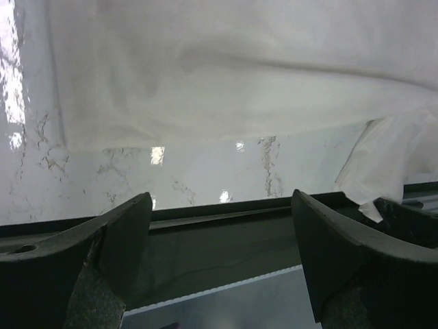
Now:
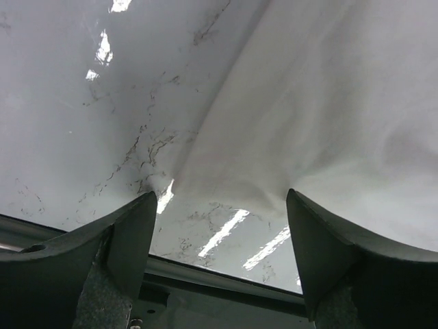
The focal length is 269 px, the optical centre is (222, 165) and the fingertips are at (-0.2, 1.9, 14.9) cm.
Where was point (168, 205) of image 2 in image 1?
[73, 167]
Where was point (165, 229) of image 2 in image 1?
[88, 189]
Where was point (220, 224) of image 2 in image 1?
[124, 168]
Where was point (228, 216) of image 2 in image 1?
[125, 159]
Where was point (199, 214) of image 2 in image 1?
[104, 166]
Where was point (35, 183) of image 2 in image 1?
out of view
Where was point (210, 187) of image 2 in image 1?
[91, 138]
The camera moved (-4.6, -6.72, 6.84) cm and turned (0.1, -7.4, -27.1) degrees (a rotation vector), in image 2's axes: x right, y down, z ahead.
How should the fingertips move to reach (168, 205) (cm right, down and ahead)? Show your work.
Same point in image 1: (73, 167)
Lens distortion: small
Corrected for the turn = (73, 167) rotated by (-0.1, 7.4, 27.1) degrees = (129, 111)
Shift in y = 111 - 205 = -94 px
Pixels from centre = 111 - 165 = -54 px
Depth = (focal length · move down - pixels from centre · move ahead) / shift = (269 · (-6.72) - (-54) · 6.84) / (-94) = (-1807.68 - (-369.36)) / (-94) = -1438.32 / (-94) = 15.3 cm
Right of the camera = (x - centre x) · depth / focal length = (168 - 222) · 15.3 / 269 = -3.1 cm
Down from the camera = (y - centre y) · depth / focal length = (205 - 165) · 15.3 / 269 = 2.3 cm
From the fingertips = (right, down, depth) - fingertips = (-3.1, 2.3, 15.3) - (-0.2, 1.9, 14.9) = (-2.9, 0.4, 0.4) cm
If I closed now, would that point be between the fingertips? maybe
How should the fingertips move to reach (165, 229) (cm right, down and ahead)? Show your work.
Same point in image 1: (88, 189)
Lens distortion: small
Corrected for the turn = (88, 189) rotated by (-0.1, 7.4, 27.1) degrees = (131, 136)
Shift in y = 136 - 229 = -93 px
Pixels from centre = 136 - 165 = -29 px
Depth = (focal length · move down - pixels from centre · move ahead) / shift = (269 · (-6.72) - (-29) · 6.84) / (-93) = (-1807.68 - (-198.36)) / (-93) = -1609.32 / (-93) = 17.3 cm
Right of the camera = (x - centre x) · depth / focal length = (165 - 222) · 17.3 / 269 = -3.7 cm
Down from the camera = (y - centre y) · depth / focal length = (229 - 165) · 17.3 / 269 = 4.1 cm
From the fingertips = (right, down, depth) - fingertips = (-3.7, 4.1, 17.3) - (-0.2, 1.9, 14.9) = (-3.5, 2.2, 2.4) cm
If I closed now, would that point be between the fingertips? no
